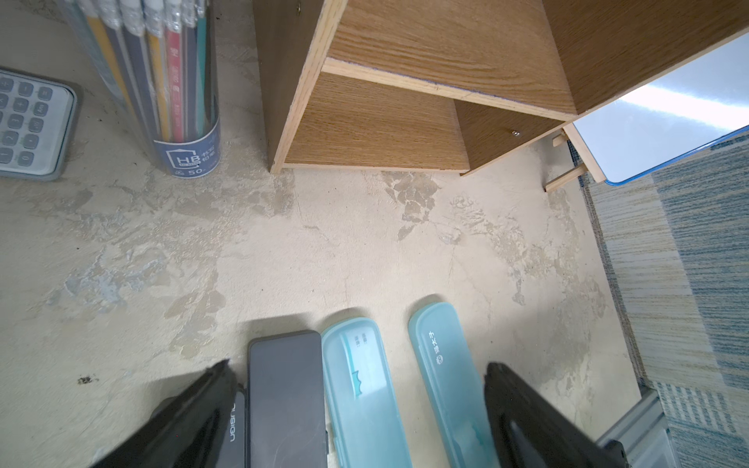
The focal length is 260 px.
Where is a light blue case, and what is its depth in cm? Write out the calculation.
Pixel: (362, 405)
Endpoints: (328, 405), (393, 390)
Size in pixels = sqrt((393 - 328)**2 + (405 - 390)**2) = 67 px
Real size ~ 7.4 cm
Distance = focal length * real size / size in pixels = 260 * 7.4 / 67 = 28.7 cm
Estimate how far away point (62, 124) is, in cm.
22.2
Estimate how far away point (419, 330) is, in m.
0.32
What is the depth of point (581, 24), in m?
0.28
